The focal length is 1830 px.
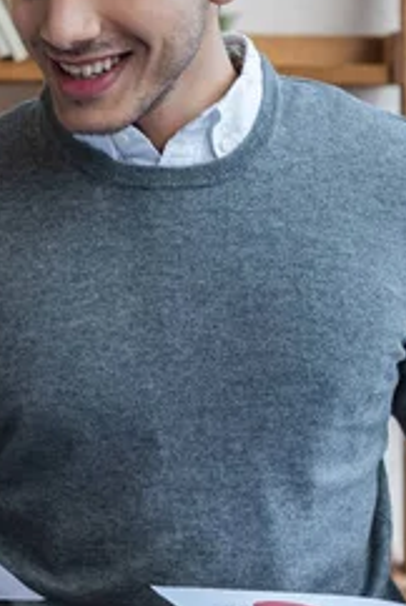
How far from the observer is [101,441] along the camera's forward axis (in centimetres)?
148

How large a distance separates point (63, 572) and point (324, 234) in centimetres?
36

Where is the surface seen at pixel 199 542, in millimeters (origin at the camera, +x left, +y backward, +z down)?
(3, -1476, 193)

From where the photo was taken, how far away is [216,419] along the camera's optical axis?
4.89 feet

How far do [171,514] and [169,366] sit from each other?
120 mm

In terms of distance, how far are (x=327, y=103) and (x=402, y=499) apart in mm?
1321

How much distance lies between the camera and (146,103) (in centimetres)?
148

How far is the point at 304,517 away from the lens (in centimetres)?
151

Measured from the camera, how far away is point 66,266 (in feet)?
4.98

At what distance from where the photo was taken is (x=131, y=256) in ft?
4.98

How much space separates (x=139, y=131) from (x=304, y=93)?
17 centimetres

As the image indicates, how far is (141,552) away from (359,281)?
29cm

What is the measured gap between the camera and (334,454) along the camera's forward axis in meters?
1.53

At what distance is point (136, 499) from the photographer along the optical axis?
1482 mm

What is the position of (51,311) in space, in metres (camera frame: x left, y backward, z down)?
(0.12, -1.50, 0.01)

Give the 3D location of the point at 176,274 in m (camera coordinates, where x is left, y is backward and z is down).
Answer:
(0.02, -1.51, -0.02)

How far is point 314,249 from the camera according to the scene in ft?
5.04

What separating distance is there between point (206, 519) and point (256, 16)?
4.71 feet
